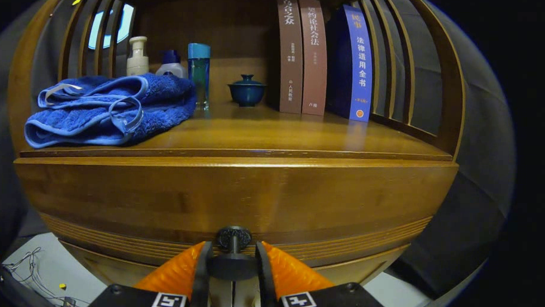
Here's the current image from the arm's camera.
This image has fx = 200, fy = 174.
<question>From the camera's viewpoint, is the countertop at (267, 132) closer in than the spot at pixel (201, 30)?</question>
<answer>yes</answer>
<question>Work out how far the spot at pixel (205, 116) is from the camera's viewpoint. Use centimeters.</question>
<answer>23.8 cm</answer>
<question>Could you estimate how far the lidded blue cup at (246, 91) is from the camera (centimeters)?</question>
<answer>32.0 cm</answer>
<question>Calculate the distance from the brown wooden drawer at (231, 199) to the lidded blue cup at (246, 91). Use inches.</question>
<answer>10.1 in</answer>
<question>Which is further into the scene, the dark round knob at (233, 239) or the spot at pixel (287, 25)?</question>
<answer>the spot at pixel (287, 25)</answer>
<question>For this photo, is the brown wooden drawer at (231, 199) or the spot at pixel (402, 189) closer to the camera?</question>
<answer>the brown wooden drawer at (231, 199)</answer>
